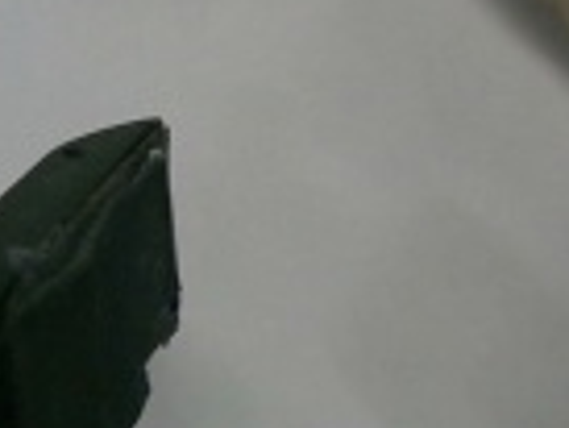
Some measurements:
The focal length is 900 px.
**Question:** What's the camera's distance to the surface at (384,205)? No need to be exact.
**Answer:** 5 in

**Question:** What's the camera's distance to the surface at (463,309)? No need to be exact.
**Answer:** 5 in

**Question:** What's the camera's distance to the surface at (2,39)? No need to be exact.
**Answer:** 6 in

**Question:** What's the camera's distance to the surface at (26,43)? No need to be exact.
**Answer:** 6 in

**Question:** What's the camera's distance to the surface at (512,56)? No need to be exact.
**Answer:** 6 in

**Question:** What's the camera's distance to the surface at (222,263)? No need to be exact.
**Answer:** 6 in

